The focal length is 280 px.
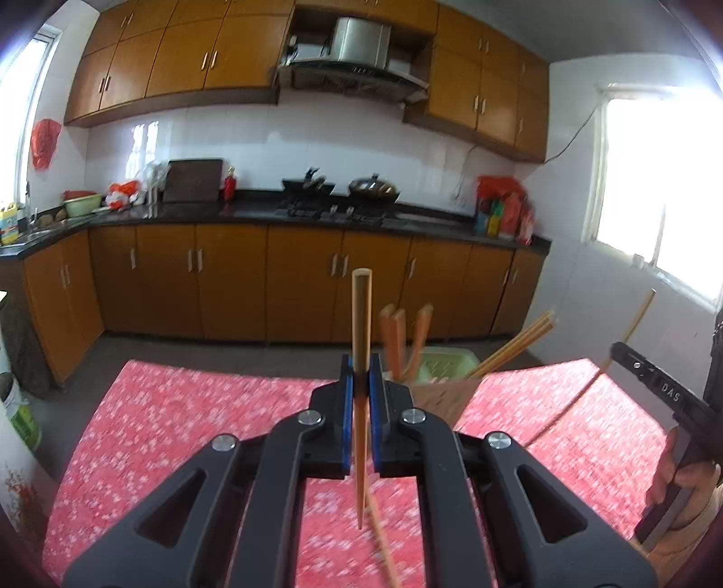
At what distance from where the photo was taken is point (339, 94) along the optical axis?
1.543 meters

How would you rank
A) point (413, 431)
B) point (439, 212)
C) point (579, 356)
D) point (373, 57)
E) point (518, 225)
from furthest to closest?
point (439, 212)
point (518, 225)
point (579, 356)
point (373, 57)
point (413, 431)

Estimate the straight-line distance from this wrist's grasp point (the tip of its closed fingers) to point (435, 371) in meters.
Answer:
0.272

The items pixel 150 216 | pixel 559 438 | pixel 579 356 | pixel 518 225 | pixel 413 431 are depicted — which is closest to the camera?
pixel 413 431

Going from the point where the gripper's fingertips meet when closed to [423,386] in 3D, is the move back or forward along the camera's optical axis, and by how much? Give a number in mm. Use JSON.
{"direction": "forward", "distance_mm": 177}

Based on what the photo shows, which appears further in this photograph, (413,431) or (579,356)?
(579,356)

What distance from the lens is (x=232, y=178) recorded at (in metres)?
1.554

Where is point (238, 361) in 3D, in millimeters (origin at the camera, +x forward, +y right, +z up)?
(1406, -676, -362)

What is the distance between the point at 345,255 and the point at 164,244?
975mm

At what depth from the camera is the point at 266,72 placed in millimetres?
1091

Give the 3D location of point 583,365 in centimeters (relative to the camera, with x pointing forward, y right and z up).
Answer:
(64.4, 69.7, -21.8)

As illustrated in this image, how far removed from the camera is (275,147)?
1607 millimetres

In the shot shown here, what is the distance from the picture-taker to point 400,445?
7.1cm

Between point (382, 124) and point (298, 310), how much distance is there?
54.76 inches

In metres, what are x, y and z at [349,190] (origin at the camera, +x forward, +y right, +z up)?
(1.579, -0.066, 0.628)

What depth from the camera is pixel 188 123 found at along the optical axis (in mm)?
1368

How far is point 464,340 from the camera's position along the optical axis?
194.4 cm

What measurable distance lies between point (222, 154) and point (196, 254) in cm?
80.3

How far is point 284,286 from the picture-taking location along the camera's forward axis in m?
1.425

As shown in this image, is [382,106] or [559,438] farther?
[382,106]

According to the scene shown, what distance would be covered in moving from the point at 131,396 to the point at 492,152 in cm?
260.5

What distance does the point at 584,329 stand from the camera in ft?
4.728

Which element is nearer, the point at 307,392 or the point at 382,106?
the point at 307,392

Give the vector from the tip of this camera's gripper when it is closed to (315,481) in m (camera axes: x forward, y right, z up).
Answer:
(0.166, -0.058, -0.205)

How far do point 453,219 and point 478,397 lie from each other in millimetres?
1853

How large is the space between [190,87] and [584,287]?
2761 millimetres

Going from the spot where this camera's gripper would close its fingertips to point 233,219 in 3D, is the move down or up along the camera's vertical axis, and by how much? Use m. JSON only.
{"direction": "up", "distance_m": 0.405}
